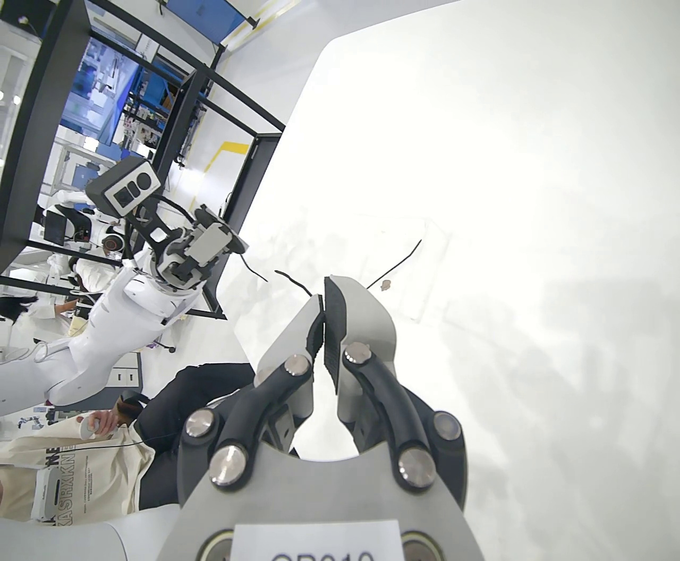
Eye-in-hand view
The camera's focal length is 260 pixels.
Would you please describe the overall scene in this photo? A metal gripper reaches over a white table that has a few thin dark strips and a small brownish piece on it. To the left are a white robot arm, black metal framing and a seated person in a light top and dark trousers. The background looks like a busy, brightly lit workshop or lab with other people and equipment.
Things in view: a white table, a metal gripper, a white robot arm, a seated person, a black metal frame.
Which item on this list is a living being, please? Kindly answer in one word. Person
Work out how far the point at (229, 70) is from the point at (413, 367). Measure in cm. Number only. 494
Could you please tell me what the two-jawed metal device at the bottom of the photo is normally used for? It is normally used for gripping and picking up objects.
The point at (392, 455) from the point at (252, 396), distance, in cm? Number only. 4
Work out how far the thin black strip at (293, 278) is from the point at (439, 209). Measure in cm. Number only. 24
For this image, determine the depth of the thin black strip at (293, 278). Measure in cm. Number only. 41
